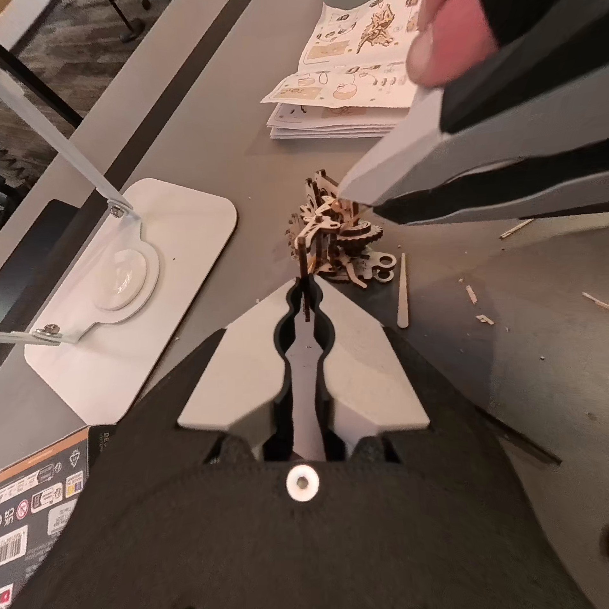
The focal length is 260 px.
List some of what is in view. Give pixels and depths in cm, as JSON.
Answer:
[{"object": "magnifier lens", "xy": [131, 280], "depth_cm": 23.8}, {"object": "printed box", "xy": [38, 489], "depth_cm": 17.9}, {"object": "thin dark wooden strip", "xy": [303, 264], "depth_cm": 12.9}, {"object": "folded instruction booklet", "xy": [343, 85], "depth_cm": 22.8}, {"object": "tapered wooden stick", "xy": [403, 290], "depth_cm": 17.1}, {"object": "wooden model", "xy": [333, 237], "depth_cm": 14.5}]

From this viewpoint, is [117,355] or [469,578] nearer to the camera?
[469,578]

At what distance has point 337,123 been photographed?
0.743 ft

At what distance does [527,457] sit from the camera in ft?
0.429

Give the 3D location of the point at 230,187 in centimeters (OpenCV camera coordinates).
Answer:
(-7.3, -11.6, 25.5)

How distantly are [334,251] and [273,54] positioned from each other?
306 millimetres

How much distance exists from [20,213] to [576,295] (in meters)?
0.603

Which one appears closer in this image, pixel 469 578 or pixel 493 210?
pixel 469 578

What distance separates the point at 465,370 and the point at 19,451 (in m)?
0.366

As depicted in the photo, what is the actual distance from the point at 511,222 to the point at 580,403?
11.1 cm

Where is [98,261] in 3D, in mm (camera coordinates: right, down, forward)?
(-216, -45, 270)

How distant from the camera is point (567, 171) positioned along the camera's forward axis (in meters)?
0.082

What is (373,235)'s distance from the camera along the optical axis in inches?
6.07

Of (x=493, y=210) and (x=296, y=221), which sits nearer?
(x=493, y=210)

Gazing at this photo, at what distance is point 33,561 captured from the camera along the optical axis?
16.1cm

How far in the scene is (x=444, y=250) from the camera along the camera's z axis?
0.578 ft

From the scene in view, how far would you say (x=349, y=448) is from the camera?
0.078 meters

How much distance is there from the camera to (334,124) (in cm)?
22.7
